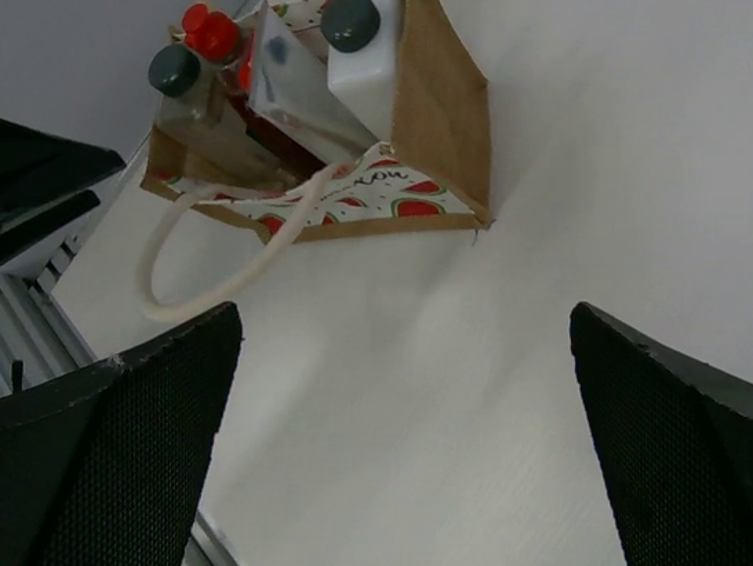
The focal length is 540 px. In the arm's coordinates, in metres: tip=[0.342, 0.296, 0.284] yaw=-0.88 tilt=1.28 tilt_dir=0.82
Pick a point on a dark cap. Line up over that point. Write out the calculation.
Dark cap: pixel (350, 20)
Where the gripper would land: (551, 399)
Gap right in the image ≈ -0.071 m
Gap up in the image ≈ 0.200 m
Image right, in the arm's axes = (cos(yaw), sin(yaw)) = (cos(-0.88), sin(-0.88)) = (0.637, -0.771)
Image up, in the arm's axes = (-sin(yaw), cos(yaw)) = (0.771, 0.637)
Move = gap right × image right + gap up × image up = -0.071 × (0.637, -0.771) + 0.200 × (0.771, 0.637) = (0.109, 0.182) m
Target = tip + move = (0.342, 0.296) + (0.109, 0.182) = (0.451, 0.478) m
Length of the move = √(0.109² + 0.182²) = 0.212 m
Lined up to begin with (within 0.02 m)? 0.212 ≥ 0.02, so no
